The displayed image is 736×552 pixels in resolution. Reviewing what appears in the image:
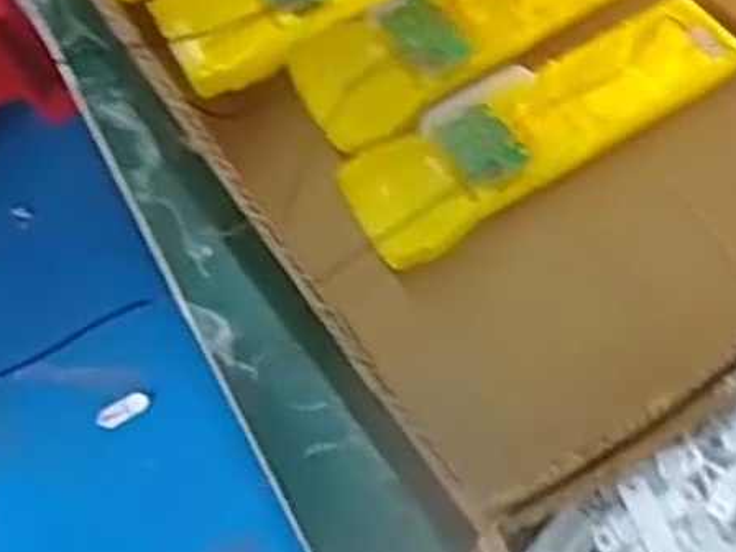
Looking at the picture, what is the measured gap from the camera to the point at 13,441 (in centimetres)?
114.9

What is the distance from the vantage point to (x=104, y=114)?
476 millimetres

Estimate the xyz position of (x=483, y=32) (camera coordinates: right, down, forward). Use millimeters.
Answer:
(47, -98, 432)

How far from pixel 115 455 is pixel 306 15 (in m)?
0.86

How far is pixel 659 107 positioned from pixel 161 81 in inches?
7.35

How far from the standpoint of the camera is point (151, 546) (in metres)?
1.20

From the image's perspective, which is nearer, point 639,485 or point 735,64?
point 639,485

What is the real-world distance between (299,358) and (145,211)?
9.2 cm

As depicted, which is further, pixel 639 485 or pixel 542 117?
pixel 542 117

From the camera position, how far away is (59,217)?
4.252ft

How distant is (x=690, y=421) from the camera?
1.153 ft

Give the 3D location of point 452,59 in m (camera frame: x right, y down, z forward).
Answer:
(0.034, -0.086, 0.430)

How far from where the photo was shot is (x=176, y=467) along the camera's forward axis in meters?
1.21

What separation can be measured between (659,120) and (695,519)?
6.22 inches

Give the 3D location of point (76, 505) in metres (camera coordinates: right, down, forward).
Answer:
(-0.295, 0.235, 1.181)

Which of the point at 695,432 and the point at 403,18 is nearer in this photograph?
the point at 695,432

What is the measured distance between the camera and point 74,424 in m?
1.18

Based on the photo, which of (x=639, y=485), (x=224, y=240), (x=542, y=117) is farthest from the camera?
(x=224, y=240)

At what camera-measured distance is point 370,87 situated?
1.405 feet

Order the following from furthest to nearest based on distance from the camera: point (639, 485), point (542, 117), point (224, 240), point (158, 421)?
1. point (158, 421)
2. point (224, 240)
3. point (542, 117)
4. point (639, 485)

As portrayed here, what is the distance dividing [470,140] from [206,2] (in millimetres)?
115

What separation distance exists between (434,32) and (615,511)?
20.0 centimetres

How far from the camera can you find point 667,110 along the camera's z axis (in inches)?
16.41
